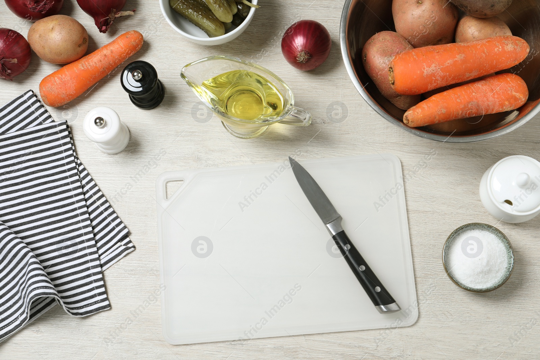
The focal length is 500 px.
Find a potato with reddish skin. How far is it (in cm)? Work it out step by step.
Position in the image: (380, 63)
Edge pixels: (377, 33), (399, 108)
Apparent span = sqrt((399 - 377)^2 + (108 - 33)^2) = 78 px
Real span ≈ 8.0 cm
Depth = focal length * real span / apparent span = 500 * 8.0 / 78 = 51.3 cm
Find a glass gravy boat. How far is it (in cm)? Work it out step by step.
Position in the image: (234, 122)
Edge pixels: (184, 67), (306, 126)
Apparent span = sqrt((306 - 184)^2 + (126 - 67)^2) = 136 px
Real span ≈ 14.4 cm
Depth = focal length * real span / apparent span = 500 * 14.4 / 136 = 52.9 cm
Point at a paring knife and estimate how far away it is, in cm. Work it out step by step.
Position in the image: (344, 241)
Edge pixels: (289, 156), (390, 312)
Apparent span = sqrt((390 - 289)^2 + (312 - 156)^2) = 186 px
Real span ≈ 20.2 cm
Depth = focal length * real span / apparent span = 500 * 20.2 / 186 = 54.3 cm
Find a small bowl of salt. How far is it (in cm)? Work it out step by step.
Position in the image: (478, 257)
Edge pixels: (446, 240), (510, 275)
Apparent span = sqrt((510 - 446)^2 + (275 - 240)^2) = 73 px
Real span ≈ 7.6 cm
Depth = focal length * real span / apparent span = 500 * 7.6 / 73 = 52.1 cm
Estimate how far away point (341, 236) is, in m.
0.54
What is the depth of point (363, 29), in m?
0.53
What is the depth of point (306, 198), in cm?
56.8
